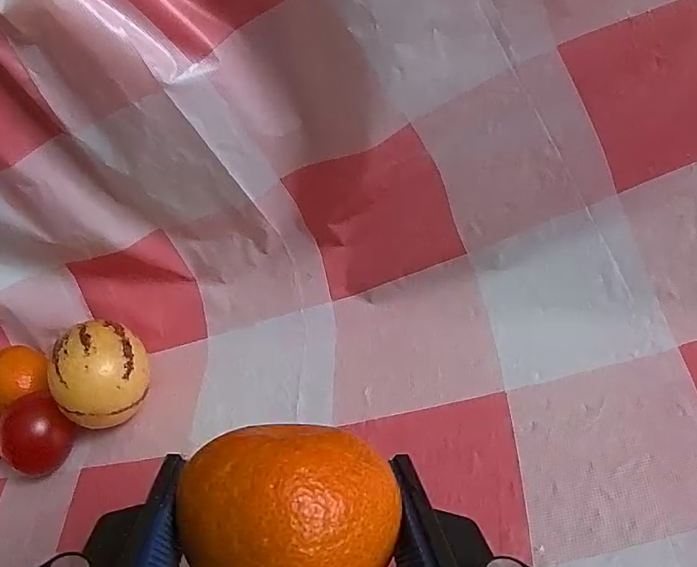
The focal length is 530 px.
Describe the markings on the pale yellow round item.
Brown, broken stripes

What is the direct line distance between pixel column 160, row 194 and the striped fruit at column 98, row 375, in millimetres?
72 mm

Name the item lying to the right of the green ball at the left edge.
There's no green ball; the balls there are red, orange and pale yellow.

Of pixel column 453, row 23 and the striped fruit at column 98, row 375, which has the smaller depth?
Pixel column 453, row 23

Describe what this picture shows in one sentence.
A gripper holds an orange citrus fruit above a red and white checked cloth, with a few small round fruit-like items off to the left.

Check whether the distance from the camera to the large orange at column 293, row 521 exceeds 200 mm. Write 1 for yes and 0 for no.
0

